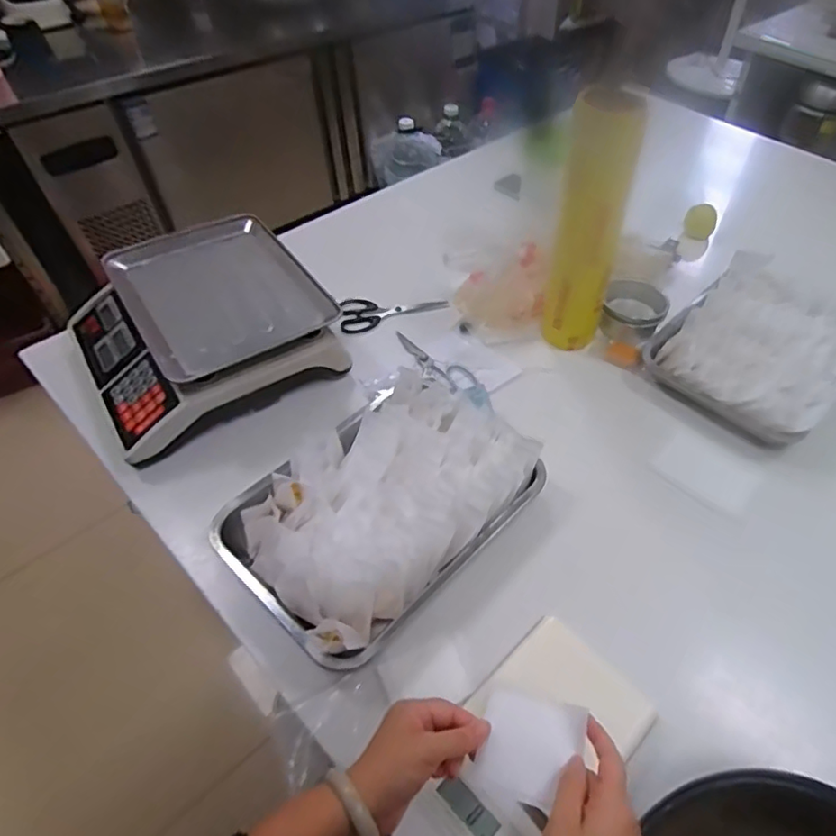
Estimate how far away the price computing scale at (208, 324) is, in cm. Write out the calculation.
Opposite edges: (99, 408), (337, 303)
Actual span across the view ≈ 37.9 cm
Span in pixels = √((337 − 99)² + (408 − 303)²) = 260 px
Focal length ≈ 570 px
Distance = focal length × actual span / span in pixels = 570 × 37.9 / 260 = 83.1 cm
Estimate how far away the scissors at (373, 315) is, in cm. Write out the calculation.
Opposite edges: (338, 305), (448, 305)
Actual span across the view ≈ 18.6 cm
Span in pixels = 448 − 338 = 110 px
Distance = focal length × actual span / span in pixels = 570 × 18.6 / 110 = 96.4 cm
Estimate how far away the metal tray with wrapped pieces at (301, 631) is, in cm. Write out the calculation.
Opposite edges: (250, 593), (489, 394)
Actual span across the view ≈ 37.2 cm
Span in pixels = √((489 − 250)² + (593 − 394)²) = 311 px
Distance = focal length × actual span / span in pixels = 570 × 37.2 / 311 = 68.2 cm
